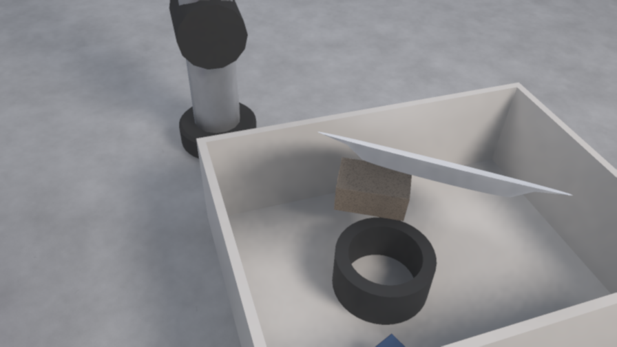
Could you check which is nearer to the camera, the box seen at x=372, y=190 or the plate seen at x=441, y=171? the plate
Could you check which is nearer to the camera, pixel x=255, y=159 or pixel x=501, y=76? pixel x=255, y=159
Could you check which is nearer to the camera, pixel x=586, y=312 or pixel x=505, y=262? pixel x=586, y=312
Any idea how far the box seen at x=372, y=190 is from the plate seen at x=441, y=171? 14.3 cm
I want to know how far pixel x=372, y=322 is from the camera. 53.3 cm
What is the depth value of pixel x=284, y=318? 53.5 cm
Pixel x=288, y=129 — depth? 57.9 cm
